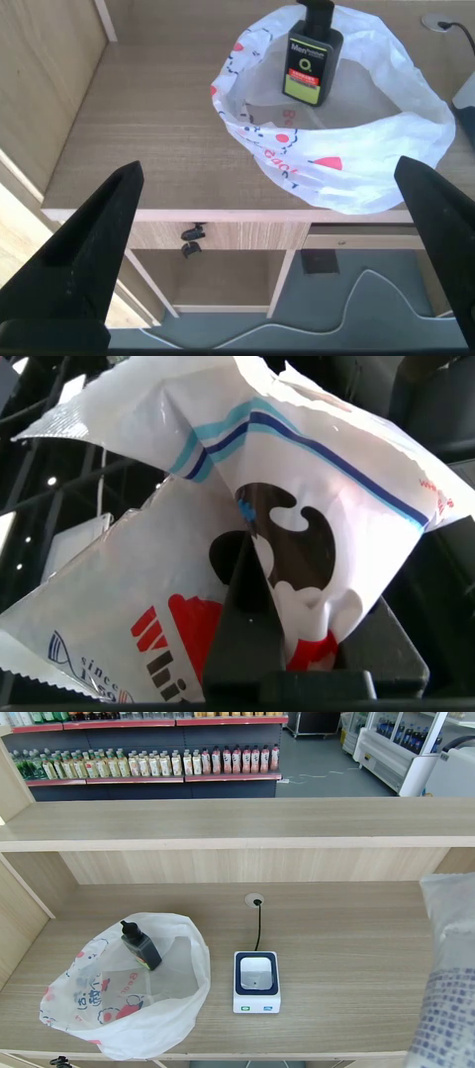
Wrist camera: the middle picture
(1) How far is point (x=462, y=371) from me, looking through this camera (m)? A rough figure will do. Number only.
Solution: 0.14
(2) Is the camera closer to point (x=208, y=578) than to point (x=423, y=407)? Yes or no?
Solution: Yes
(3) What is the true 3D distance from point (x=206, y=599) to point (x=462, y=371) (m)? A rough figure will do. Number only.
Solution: 0.16
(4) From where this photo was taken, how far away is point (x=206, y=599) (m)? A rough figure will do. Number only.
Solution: 0.11
